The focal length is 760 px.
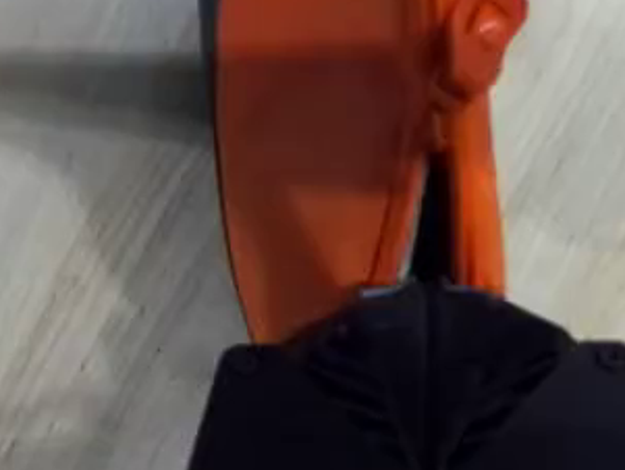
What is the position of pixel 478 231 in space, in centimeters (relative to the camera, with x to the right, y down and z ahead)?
(4.4, -0.1, 19.9)

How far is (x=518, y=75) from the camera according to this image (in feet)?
0.936

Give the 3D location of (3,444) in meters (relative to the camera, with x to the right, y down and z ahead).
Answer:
(-0.108, 0.074, 0.285)

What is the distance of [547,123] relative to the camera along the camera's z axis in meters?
0.292

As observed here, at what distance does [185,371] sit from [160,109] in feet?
0.314

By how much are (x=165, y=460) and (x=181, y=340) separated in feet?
0.160

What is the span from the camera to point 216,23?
241 mm

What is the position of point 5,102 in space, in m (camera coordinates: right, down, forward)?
(-0.096, -0.042, 0.258)

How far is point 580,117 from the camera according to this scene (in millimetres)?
294

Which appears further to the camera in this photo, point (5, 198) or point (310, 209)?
point (5, 198)

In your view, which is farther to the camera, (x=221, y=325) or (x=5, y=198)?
(x=221, y=325)

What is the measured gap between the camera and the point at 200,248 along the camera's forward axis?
0.919ft

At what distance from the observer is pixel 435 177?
202 mm

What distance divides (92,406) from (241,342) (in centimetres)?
5.7

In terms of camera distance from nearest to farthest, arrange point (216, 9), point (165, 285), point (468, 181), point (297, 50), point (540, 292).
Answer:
point (468, 181), point (297, 50), point (216, 9), point (165, 285), point (540, 292)

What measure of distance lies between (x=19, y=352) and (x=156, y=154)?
0.083m

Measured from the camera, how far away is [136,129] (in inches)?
10.50

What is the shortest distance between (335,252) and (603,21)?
0.149m

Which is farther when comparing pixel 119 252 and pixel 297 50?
pixel 119 252

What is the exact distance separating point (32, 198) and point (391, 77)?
13.3 cm

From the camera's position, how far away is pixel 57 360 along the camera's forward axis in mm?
281

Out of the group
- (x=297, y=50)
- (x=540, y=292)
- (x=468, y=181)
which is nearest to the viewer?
(x=468, y=181)

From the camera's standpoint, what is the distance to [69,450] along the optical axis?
290 millimetres
